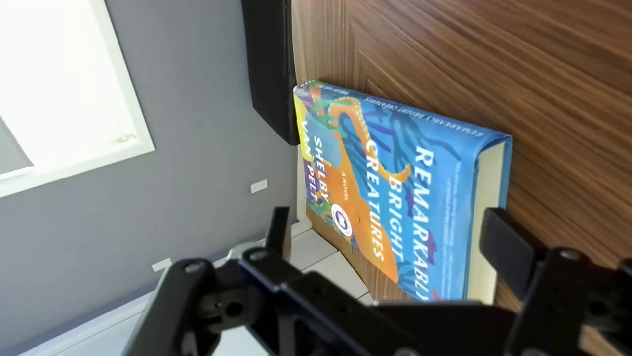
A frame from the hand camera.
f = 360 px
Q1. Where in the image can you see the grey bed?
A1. This image doesn't seem to have a grey bed in it.

Q2. Pixel (x=130, y=165) is how far from the camera, in cm?
A2. Somewhere near 204.9 cm.

Q3. Locate a book and estimate the distance from the camera (cm).
A3. (x=385, y=183), 29.1 cm

Q4. How far away from the viewer does pixel (x=440, y=202) sit, in cm?
A4. Approximately 24.2 cm.

